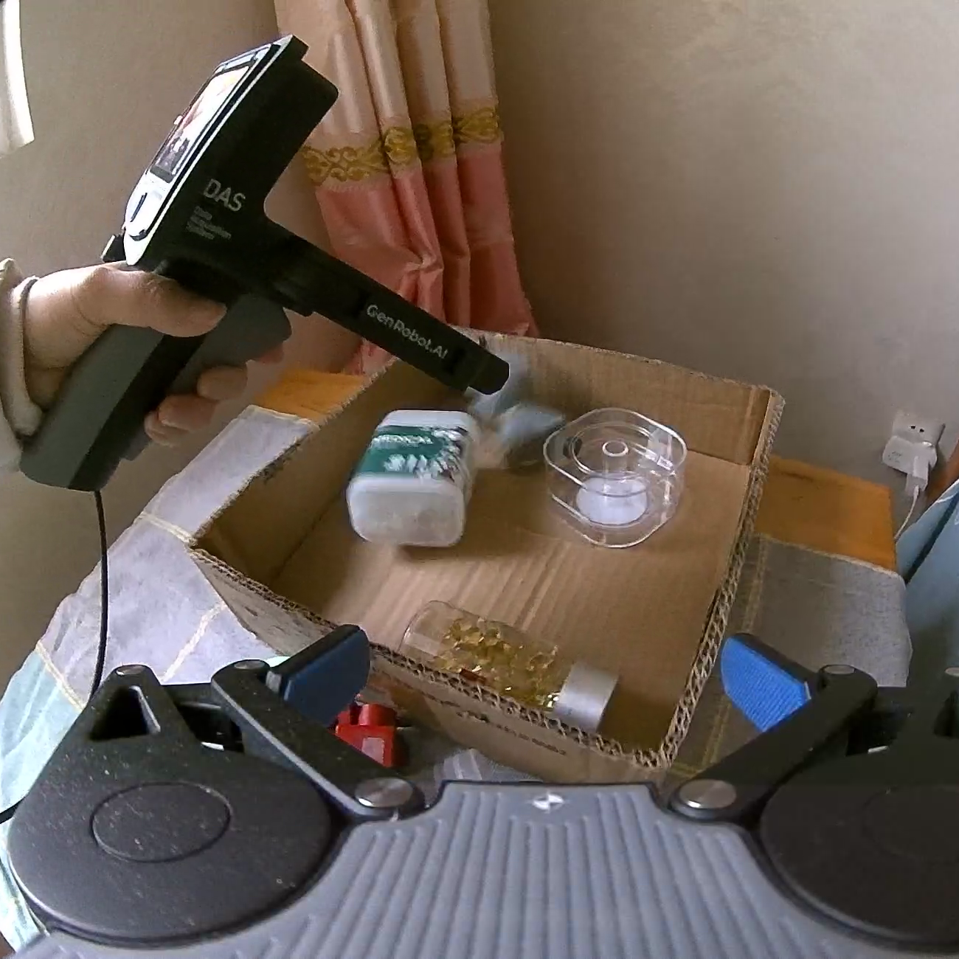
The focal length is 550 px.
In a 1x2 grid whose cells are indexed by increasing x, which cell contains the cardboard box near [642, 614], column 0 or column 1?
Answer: column 1
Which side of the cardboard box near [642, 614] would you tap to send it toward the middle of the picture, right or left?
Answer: right
